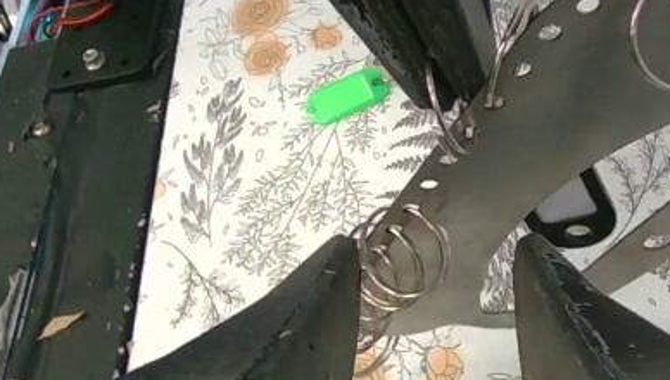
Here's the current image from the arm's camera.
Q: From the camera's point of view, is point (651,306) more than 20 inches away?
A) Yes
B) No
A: B
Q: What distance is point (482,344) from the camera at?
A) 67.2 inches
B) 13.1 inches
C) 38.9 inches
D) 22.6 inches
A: B
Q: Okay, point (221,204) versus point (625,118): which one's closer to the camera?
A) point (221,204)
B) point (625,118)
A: B
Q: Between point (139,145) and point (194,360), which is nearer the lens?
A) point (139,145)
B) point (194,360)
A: B
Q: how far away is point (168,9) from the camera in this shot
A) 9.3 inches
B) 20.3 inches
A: B
